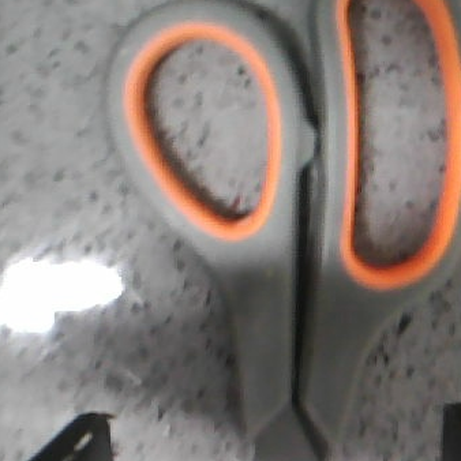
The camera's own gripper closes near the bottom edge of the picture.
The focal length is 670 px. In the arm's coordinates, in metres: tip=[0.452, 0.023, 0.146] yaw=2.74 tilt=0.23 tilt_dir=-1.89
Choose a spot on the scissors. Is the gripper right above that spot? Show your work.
Scissors: pixel (307, 303)
Going straight down, the gripper lands at: (280, 399)
Gap right in the picture: about 0.007 m
Gap up in the picture: about 0.022 m
Picture right, in the arm's axes = (cos(yaw), sin(yaw)) = (cos(2.74), sin(2.74)) = (-0.920, 0.391)
Picture up, in the arm's axes = (-sin(yaw), cos(yaw)) = (-0.391, -0.920)
Move = gap right * picture right + gap up * picture up = 0.007 * (-0.920, 0.391) + 0.022 * (-0.391, -0.920) = (-0.015, -0.018) m
New position = tip + move = (0.452, 0.023) + (-0.015, -0.018) = (0.437, 0.005) m
Distance to move = sqrt((-0.015)^2 + (-0.018)^2) = 0.023 m
Lined up (within 0.02 m)? 0.023 >= 0.02, so no
